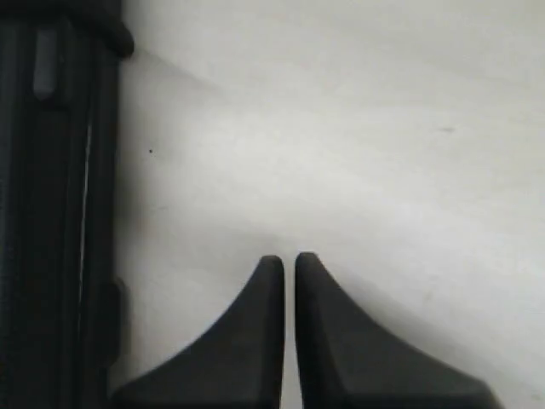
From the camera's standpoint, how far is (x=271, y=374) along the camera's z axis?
62 millimetres

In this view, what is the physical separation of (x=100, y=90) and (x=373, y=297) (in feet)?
0.409

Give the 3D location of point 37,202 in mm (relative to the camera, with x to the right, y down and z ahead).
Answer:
(-73, 5, 133)

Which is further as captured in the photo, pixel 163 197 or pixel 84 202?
pixel 163 197

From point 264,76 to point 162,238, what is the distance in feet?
0.250

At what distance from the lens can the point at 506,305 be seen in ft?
0.481

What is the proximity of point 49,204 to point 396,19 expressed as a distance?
0.468ft

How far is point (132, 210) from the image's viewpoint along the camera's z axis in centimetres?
16.8

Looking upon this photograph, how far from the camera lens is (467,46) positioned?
161 millimetres

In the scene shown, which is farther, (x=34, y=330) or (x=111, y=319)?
(x=111, y=319)

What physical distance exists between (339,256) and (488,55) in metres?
0.094

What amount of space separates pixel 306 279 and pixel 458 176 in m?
0.086

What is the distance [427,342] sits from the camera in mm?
148

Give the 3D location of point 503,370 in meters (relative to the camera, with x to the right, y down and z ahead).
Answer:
(0.079, 0.062, 0.144)

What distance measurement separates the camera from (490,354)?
0.477ft

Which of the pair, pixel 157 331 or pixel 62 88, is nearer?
pixel 62 88

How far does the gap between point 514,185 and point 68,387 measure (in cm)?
16.6

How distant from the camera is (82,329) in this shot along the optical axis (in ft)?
0.466

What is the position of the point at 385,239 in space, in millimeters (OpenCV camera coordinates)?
(42, 19, 155)

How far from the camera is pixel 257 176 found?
6.44 inches

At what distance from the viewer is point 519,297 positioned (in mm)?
147
